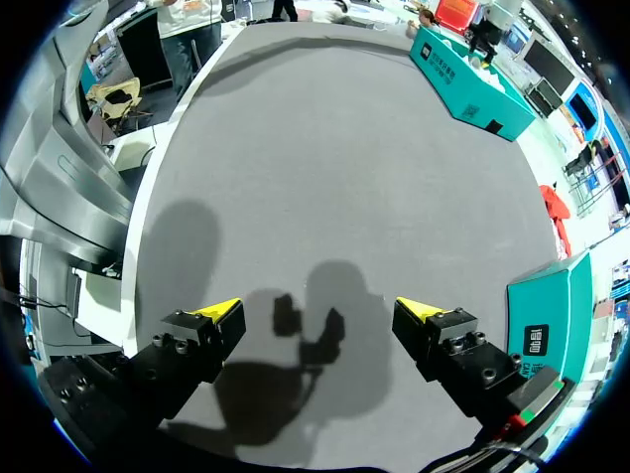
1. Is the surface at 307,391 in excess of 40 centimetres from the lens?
no
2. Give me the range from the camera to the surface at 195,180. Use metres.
Around 0.279 metres.
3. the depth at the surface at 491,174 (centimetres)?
33.0 centimetres or so.
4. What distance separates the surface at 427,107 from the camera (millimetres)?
The surface at 427,107 sits about 372 millimetres away.
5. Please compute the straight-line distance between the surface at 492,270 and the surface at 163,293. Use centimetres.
Roughly 51.6 centimetres.
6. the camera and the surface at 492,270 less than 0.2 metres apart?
no
